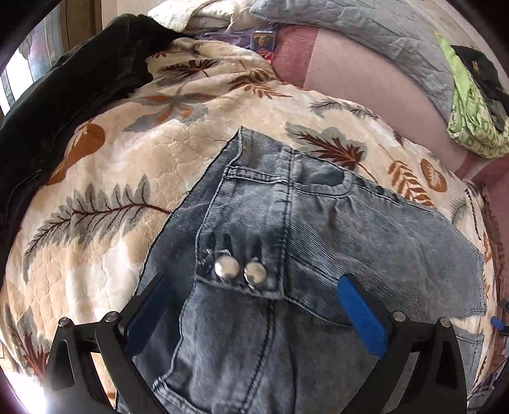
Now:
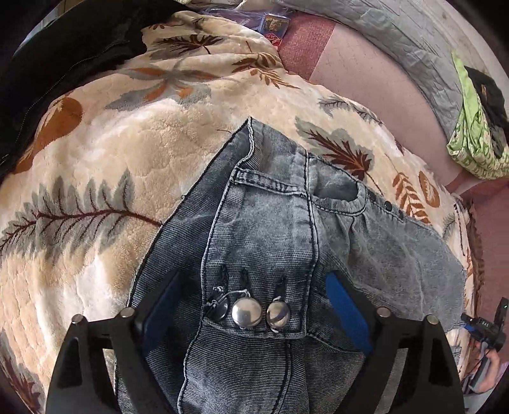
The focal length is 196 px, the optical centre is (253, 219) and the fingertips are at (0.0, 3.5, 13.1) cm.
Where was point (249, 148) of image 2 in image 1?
[238, 150]
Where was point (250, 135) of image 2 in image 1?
[239, 140]
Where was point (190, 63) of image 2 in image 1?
[189, 88]
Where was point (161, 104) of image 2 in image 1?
[168, 124]
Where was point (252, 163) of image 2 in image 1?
[240, 161]
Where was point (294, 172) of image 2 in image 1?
[279, 166]
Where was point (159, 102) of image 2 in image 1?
[166, 123]
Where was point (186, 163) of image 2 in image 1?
[190, 167]
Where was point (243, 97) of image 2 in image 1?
[237, 111]
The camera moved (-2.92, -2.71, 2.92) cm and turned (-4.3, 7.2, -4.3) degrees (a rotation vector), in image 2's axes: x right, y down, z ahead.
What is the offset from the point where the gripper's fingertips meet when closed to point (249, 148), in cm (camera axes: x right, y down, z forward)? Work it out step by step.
In image 1: (238, 150)
Lens distortion: small
Without the rotation = (238, 150) rotated by (4.3, -7.2, 4.3) degrees = (218, 130)
Shift in x = 218 - 249 = -31 px
Pixels from centre = 218 - 253 = -35 px
Depth = (focal length × move right - pixels from centre × move ahead) / shift = (196 × (-2.92) - (-35) × 2.92) / (-31) = (-572.32 - (-102.2)) / (-31) = -470.12 / (-31) = 15.2 cm
Right of the camera ≈ -0.3 cm
Down from the camera ≈ -5.8 cm
From the fingertips = (right, down, depth) - fingertips = (-0.3, -5.8, 15.2) - (0.0, 3.5, 13.1) = (-0.3, -9.3, 2.1) cm
Between the fingers? no
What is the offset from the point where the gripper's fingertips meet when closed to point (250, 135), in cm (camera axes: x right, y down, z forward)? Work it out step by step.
In image 1: (239, 140)
Lens distortion: small
Without the rotation = (239, 140) rotated by (4.3, -7.2, 4.3) degrees = (220, 119)
Shift in x = 220 - 250 = -30 px
Pixels from centre = 220 - 253 = -33 px
Depth = (focal length × move right - pixels from centre × move ahead) / shift = (196 × (-2.92) - (-33) × 2.92) / (-30) = (-572.32 - (-96.36)) / (-30) = -475.96 / (-30) = 15.9 cm
Right of the camera ≈ -0.3 cm
Down from the camera ≈ -7.2 cm
From the fingertips = (right, down, depth) - fingertips = (-0.3, -7.2, 15.9) - (0.0, 3.5, 13.1) = (-0.3, -10.7, 2.8) cm
Between the fingers? no
